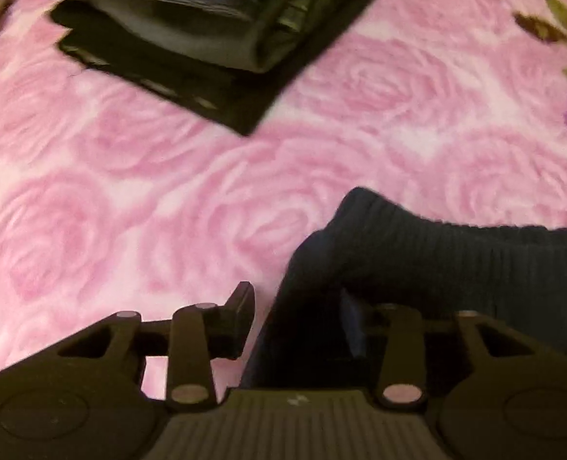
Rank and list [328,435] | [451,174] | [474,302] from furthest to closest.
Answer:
1. [451,174]
2. [474,302]
3. [328,435]

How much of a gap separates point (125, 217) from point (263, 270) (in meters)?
0.089

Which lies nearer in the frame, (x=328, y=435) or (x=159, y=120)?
(x=328, y=435)

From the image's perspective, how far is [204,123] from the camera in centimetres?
21.7

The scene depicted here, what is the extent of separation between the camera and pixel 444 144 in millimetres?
196

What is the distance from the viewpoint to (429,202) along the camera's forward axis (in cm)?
18.3

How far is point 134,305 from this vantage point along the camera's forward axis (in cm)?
17.9

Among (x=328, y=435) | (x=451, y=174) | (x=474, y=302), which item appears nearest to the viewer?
(x=328, y=435)

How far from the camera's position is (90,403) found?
2.11 inches

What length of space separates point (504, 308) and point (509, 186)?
8.0 cm

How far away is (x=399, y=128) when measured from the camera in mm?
203

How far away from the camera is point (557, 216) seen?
0.172m

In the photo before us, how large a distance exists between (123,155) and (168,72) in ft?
0.205

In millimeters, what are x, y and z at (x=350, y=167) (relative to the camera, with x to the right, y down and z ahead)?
(37, -35, 196)

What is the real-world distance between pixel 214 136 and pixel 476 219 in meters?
0.162

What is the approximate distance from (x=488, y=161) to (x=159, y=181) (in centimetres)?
19.8

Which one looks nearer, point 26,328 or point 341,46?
point 26,328

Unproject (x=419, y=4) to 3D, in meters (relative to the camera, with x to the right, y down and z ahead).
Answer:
(0.114, -0.190, 0.246)

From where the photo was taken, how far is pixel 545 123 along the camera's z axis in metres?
0.195

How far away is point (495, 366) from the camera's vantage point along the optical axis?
6.3 centimetres

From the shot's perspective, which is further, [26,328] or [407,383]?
[26,328]

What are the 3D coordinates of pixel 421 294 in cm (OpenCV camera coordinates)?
(5.9, 2.9, 14.5)

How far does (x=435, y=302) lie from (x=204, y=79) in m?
0.183
